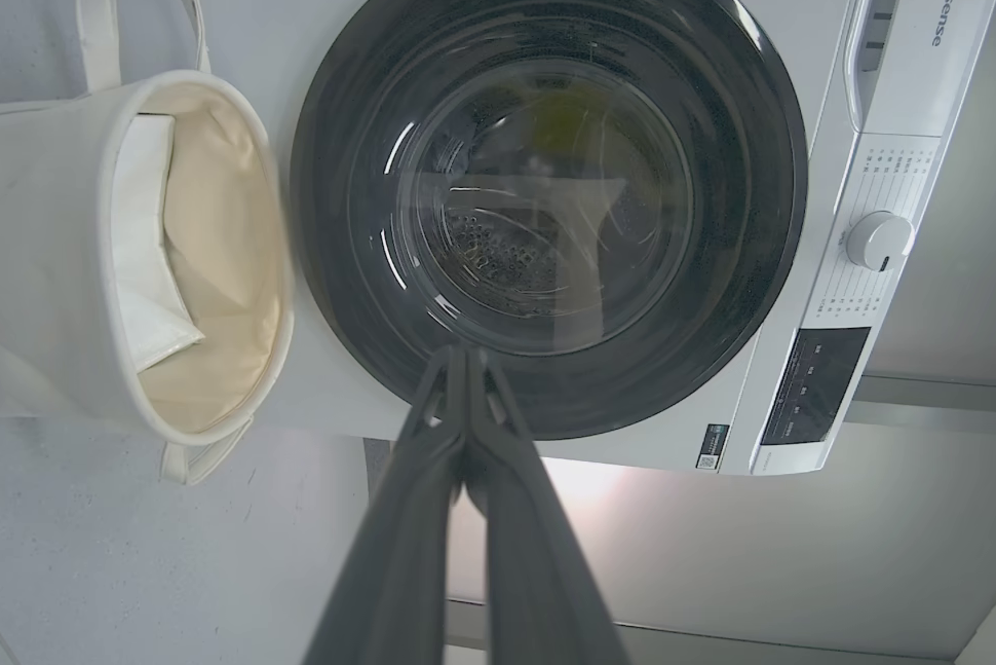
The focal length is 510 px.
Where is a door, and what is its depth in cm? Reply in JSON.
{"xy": [543, 9], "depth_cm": 42.4}
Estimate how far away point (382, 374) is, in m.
0.569
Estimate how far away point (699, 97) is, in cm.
43.9
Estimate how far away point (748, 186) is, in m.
0.452
